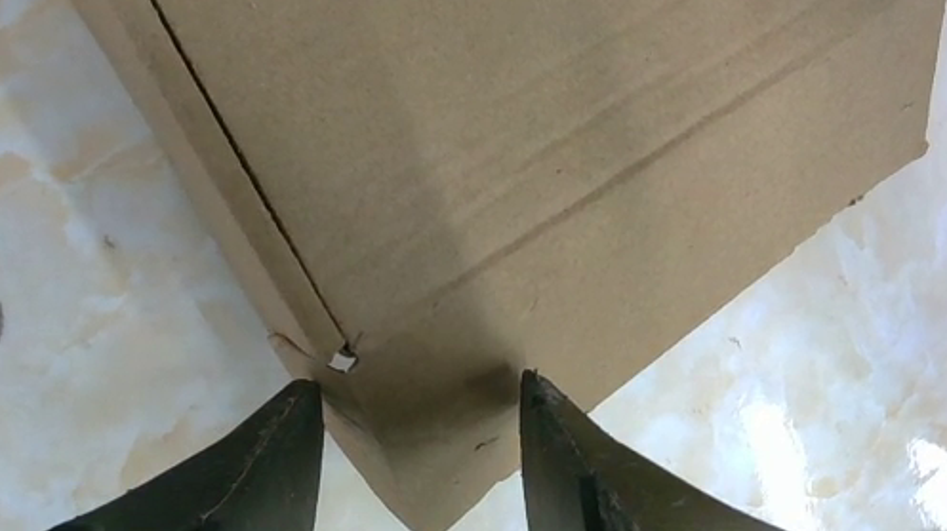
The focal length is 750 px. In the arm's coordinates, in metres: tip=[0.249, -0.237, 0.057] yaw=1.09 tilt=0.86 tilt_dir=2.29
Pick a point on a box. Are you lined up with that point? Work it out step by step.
Box: pixel (494, 107)
Going straight down, the gripper lands at: (418, 395)
Offset right in the image ≈ 0.010 m
Offset up in the image ≈ 0.055 m
Image right, in the arm's axes = (cos(yaw), sin(yaw)) = (cos(1.09), sin(1.09)) = (0.462, 0.887)
Image up, in the arm's axes = (-sin(yaw), cos(yaw)) = (-0.887, 0.462)
Move = offset right × image right + offset up × image up = 0.010 × (0.462, 0.887) + 0.055 × (-0.887, 0.462) = (-0.044, 0.034) m
Target = tip + move = (0.249, -0.237) + (-0.044, 0.034) = (0.205, -0.203) m
Distance to move = √((-0.044)² + 0.034²) = 0.056 m
Lined up (within 0.02 m)? 0.056 ≥ 0.02, so no
